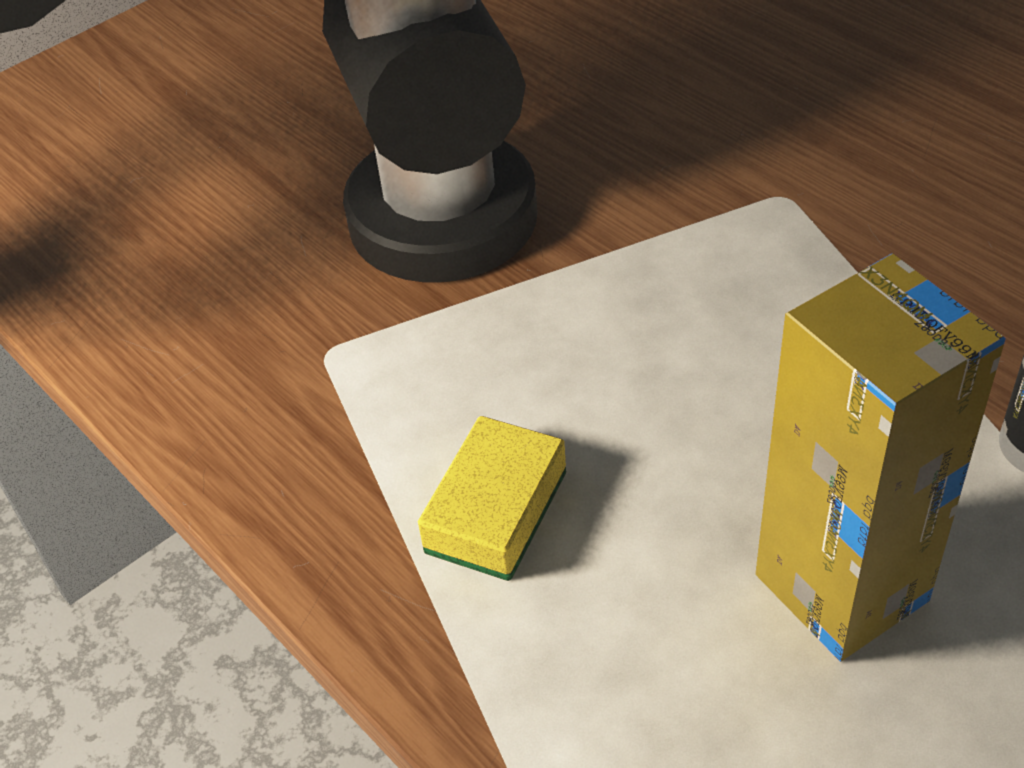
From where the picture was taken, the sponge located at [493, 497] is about 78.4 centimeters away.
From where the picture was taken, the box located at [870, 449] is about 61.0 centimeters away.
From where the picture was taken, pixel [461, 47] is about 83.0 centimeters away.
